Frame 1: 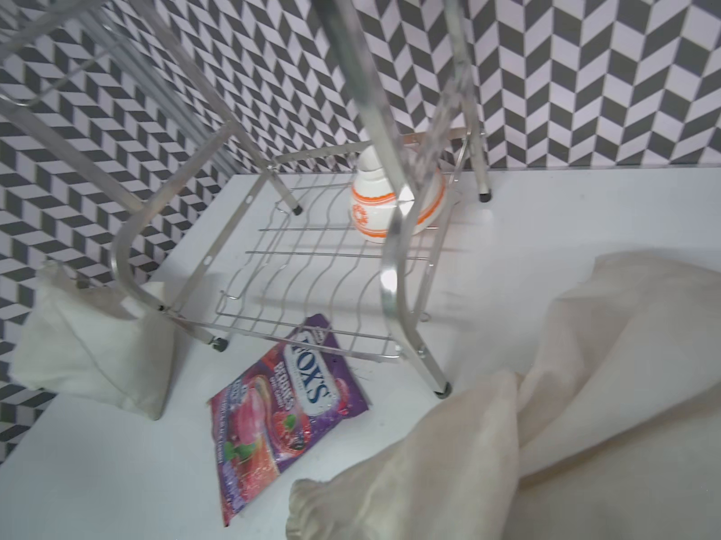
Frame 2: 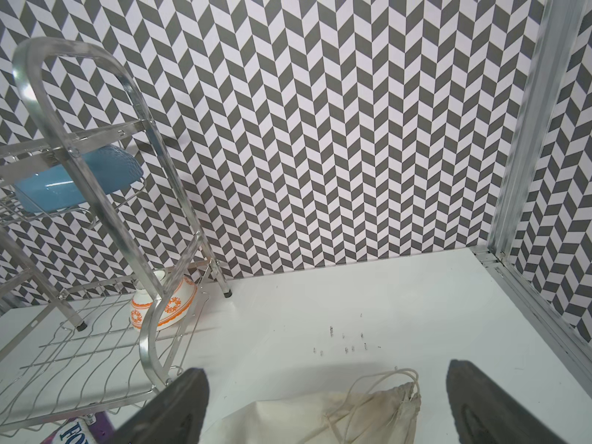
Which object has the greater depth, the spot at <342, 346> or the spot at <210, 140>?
The spot at <210, 140>.
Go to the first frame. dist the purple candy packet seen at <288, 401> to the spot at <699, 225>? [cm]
42.5 cm.
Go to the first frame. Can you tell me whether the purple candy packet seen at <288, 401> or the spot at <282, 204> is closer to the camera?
The purple candy packet seen at <288, 401>.
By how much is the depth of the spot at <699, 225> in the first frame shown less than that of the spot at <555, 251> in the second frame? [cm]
14.0 cm.
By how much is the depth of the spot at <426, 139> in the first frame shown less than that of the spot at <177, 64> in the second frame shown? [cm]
19.1 cm.
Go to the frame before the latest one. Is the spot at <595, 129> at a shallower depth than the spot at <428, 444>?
No.
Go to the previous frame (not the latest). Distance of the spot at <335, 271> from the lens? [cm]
40.1 cm.
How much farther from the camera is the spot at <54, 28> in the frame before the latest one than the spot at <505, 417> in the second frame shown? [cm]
45.4 cm.
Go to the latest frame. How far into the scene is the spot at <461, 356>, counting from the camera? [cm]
34.7 cm.
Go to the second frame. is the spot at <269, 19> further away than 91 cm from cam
No.
